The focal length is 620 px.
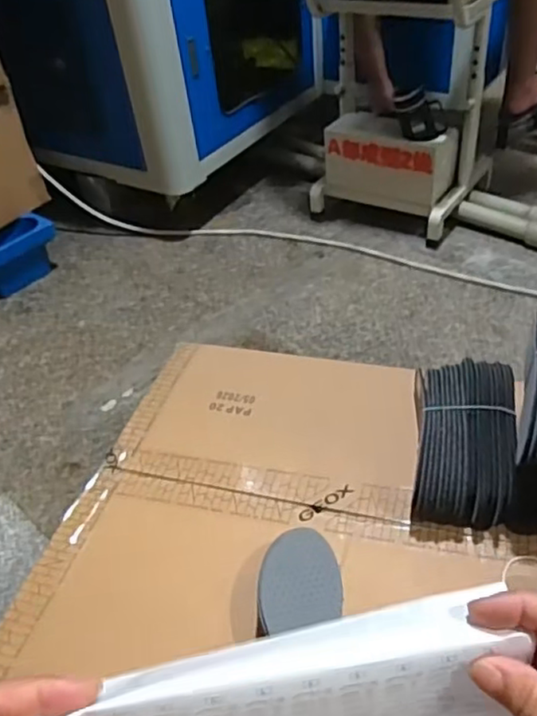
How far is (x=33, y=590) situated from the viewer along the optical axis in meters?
0.625

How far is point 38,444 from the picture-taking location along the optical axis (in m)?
1.281

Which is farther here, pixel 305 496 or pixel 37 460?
pixel 37 460

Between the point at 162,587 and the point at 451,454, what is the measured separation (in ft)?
1.034

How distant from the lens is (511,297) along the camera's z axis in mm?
1519

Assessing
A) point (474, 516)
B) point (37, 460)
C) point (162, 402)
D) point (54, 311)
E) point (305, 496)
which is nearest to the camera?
point (474, 516)

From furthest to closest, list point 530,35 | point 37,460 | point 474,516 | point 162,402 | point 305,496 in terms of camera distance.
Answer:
1. point 530,35
2. point 37,460
3. point 162,402
4. point 305,496
5. point 474,516

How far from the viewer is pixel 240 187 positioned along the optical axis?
6.799ft

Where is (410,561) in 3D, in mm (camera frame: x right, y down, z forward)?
(139, 199, 599)

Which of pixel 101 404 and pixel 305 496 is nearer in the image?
pixel 305 496

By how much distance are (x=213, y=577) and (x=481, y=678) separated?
0.391 meters

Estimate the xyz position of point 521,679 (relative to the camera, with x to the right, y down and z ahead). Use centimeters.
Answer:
(10.7, 13.6, 25.6)

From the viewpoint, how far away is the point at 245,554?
631 millimetres

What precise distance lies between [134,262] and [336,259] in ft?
1.902

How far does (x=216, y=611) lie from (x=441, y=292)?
115.1 centimetres

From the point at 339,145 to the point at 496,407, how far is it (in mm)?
1271

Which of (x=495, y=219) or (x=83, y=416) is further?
(x=495, y=219)

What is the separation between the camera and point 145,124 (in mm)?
1657

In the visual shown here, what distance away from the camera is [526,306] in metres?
1.477

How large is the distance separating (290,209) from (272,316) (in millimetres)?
586

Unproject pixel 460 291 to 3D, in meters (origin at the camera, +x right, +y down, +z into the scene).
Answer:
(0.484, -0.167, 1.546)

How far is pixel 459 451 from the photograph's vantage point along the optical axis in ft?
2.017

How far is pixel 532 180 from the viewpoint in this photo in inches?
79.02
